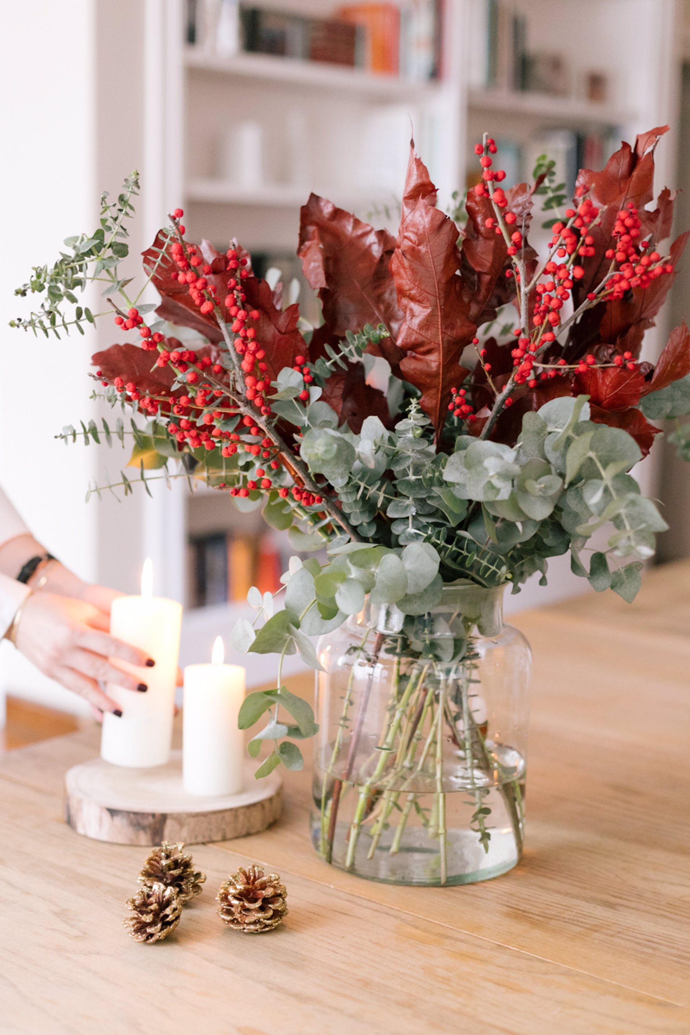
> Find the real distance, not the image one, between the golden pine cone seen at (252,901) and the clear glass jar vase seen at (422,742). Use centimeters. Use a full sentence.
The vector from the golden pine cone seen at (252,901) to the clear glass jar vase seen at (422,742) has a length of 18.7 cm.
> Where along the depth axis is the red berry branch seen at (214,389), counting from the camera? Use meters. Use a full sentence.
Relative to the camera, the red berry branch seen at (214,389) sits at a depth of 1.314 m.
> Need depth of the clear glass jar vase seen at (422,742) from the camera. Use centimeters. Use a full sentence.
Along the camera's viewing axis, the clear glass jar vase seen at (422,742) is 139.0 cm out.
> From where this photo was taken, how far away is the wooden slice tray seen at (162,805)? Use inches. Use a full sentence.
Looking through the camera, the wooden slice tray seen at (162,805) is about 58.4 in away.
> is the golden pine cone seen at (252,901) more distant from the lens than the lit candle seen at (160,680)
nope
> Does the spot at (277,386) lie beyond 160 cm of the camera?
nope
